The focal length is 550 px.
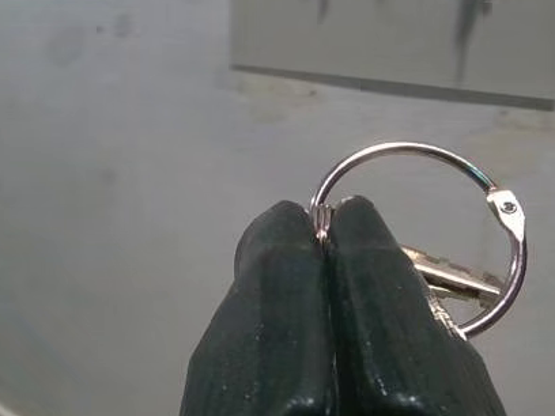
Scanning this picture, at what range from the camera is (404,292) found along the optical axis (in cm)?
6.9

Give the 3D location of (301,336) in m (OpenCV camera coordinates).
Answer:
(0.003, 0.015, 0.063)

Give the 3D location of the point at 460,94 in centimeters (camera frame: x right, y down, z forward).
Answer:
(14.4, -9.0, 43.6)

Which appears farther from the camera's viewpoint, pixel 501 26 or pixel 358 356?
pixel 501 26

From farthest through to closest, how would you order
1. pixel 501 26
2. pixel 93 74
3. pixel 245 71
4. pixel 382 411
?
1. pixel 93 74
2. pixel 245 71
3. pixel 501 26
4. pixel 382 411

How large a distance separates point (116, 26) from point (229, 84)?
166 mm

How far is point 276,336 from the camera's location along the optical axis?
0.06 metres

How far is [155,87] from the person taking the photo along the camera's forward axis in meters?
0.62

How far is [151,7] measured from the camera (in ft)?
1.91

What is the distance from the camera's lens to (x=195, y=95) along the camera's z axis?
59.3cm

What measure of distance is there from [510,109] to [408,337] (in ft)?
1.33

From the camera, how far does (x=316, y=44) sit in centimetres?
48.9

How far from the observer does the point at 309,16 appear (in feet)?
1.58

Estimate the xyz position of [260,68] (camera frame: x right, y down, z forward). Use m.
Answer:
(-0.017, -0.136, 0.534)

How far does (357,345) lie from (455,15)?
40.6 centimetres

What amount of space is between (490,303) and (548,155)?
365 millimetres

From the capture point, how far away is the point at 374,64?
46.4 centimetres

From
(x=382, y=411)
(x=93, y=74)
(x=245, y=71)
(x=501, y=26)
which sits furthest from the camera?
(x=93, y=74)

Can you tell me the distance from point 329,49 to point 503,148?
0.17 m

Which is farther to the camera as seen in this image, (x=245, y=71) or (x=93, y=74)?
(x=93, y=74)

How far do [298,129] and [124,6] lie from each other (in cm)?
25.0

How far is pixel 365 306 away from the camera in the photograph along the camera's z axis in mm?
67

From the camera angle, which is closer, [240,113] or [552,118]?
[552,118]
